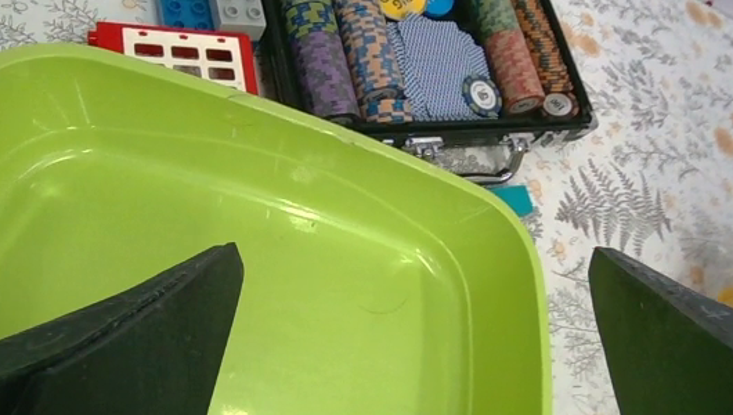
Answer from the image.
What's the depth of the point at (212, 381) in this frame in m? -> 0.136 m
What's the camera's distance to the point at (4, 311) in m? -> 0.336 m
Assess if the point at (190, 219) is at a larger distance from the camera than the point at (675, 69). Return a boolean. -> false
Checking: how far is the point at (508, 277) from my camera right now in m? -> 0.409 m
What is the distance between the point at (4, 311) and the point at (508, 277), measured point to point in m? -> 0.300 m
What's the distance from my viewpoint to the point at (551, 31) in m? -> 0.552 m
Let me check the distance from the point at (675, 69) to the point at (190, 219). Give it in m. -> 0.605 m
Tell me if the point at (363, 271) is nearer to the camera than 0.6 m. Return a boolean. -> true
